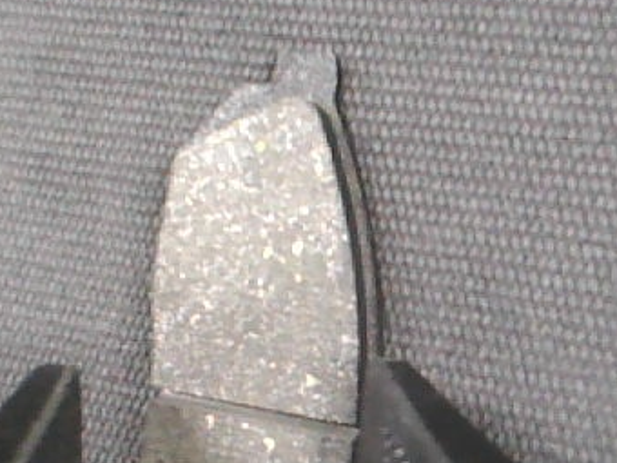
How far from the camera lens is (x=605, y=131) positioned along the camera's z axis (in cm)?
14.0

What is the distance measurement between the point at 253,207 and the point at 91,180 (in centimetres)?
4.4

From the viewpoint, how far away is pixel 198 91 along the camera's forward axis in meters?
0.152

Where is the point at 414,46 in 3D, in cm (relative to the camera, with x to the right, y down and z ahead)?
(1.7, -3.0, 14.5)

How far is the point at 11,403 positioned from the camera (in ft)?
0.329

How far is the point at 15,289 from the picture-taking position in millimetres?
161

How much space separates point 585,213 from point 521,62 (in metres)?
0.025

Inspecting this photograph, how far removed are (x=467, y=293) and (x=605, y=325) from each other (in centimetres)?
2.0

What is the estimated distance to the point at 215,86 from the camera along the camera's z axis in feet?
0.498

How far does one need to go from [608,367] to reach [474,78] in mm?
48

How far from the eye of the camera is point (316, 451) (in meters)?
0.125

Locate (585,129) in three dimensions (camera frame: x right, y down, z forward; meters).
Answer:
(0.041, -0.015, 0.140)

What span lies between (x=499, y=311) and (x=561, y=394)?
1.5cm

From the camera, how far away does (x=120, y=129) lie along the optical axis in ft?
0.513

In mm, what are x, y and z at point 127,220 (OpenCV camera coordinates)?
(-32, -2, 156)

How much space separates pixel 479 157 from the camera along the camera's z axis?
143 mm

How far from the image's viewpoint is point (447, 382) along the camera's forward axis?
0.144 meters
